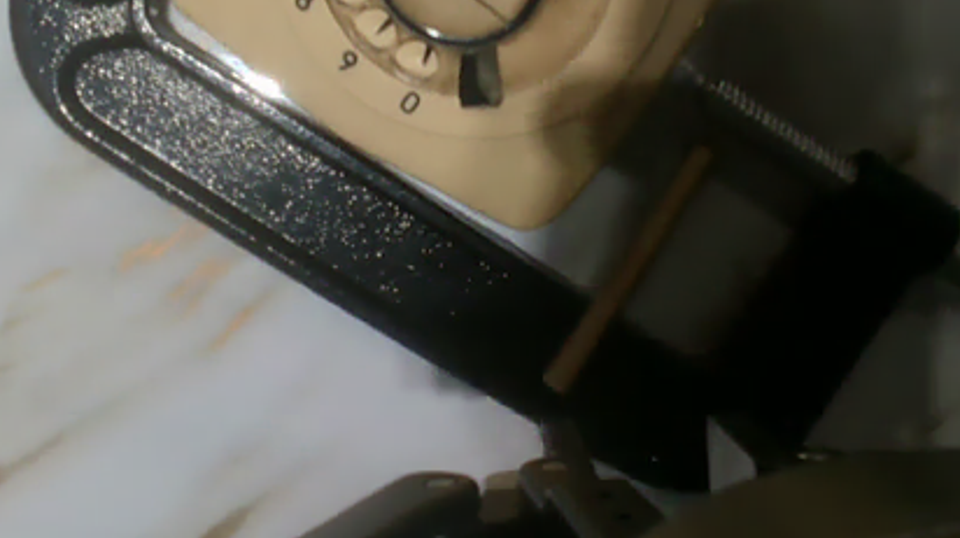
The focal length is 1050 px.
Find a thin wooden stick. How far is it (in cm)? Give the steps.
Position in the image: (567, 366)
Edges: (552, 388), (707, 153)
Apparent span = √((707 - 552)² + (388 - 153)²) = 282 px
Actual span ≈ 9.4 cm
Depth = focal length × actual span / apparent span = 1050 × 9.4 / 282 = 35.0 cm
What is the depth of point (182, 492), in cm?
35.2
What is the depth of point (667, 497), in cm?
35.9
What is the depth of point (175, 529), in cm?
35.2
